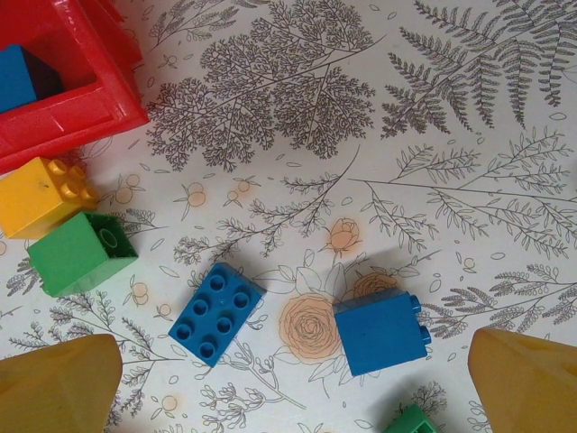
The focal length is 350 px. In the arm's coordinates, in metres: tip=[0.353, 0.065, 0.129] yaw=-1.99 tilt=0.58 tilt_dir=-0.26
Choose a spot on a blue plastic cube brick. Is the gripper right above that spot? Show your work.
Blue plastic cube brick: at (383, 331)
Spot straight below the gripper: (313, 302)
Gap right in the image ≈ 0.035 m
Gap up in the image ≈ -0.011 m
Image right, in the arm's axes = (cos(yaw), sin(yaw)) = (cos(-1.99), sin(-1.99)) = (-0.407, -0.913)
Image up, in the arm's axes = (-sin(yaw), cos(yaw)) = (0.913, -0.407)
Move = gap right × image right + gap up × image up = 0.035 × (-0.407, -0.913) + (-0.011) × (0.913, -0.407) = (-0.024, -0.027) m
Target = tip + move = (0.353, 0.065) + (-0.024, -0.027) = (0.329, 0.038) m
Distance to move = √((-0.024)² + (-0.027)²) = 0.036 m
Lined up (within 0.02 m)? 0.036 ≥ 0.02, so no
